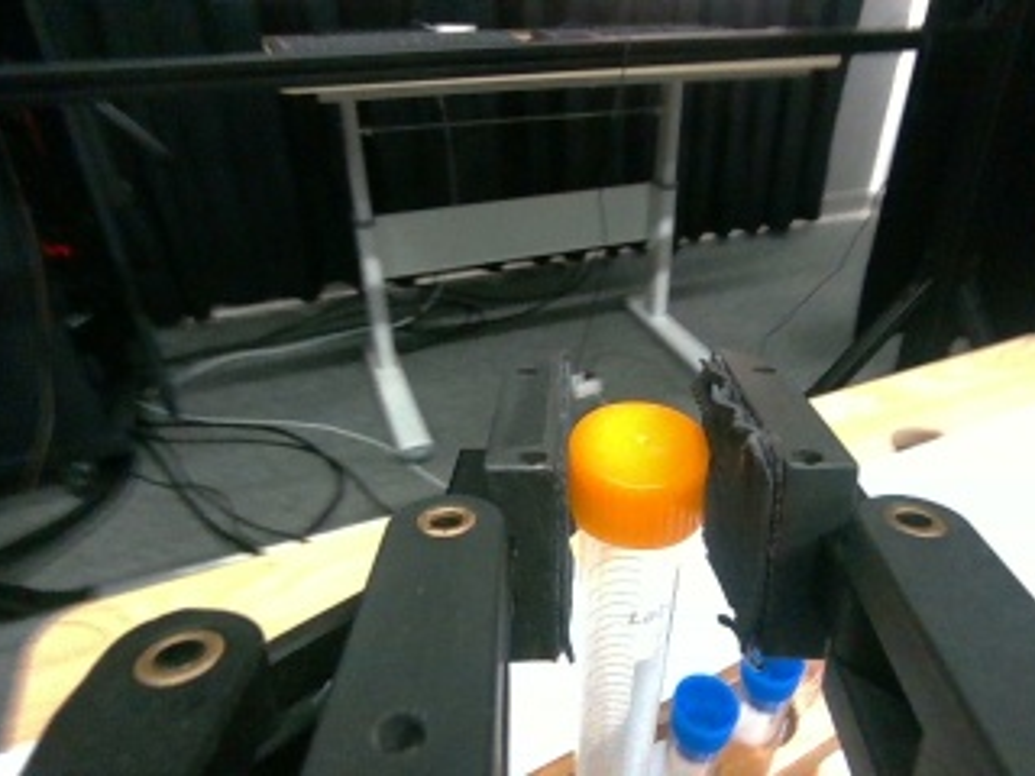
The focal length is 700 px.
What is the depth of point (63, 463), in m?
1.256
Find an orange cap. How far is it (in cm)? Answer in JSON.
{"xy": [635, 444], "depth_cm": 9.1}
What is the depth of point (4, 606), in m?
1.065
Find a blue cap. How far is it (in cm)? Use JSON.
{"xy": [703, 703], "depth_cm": 17.1}
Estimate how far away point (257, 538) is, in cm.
124.4
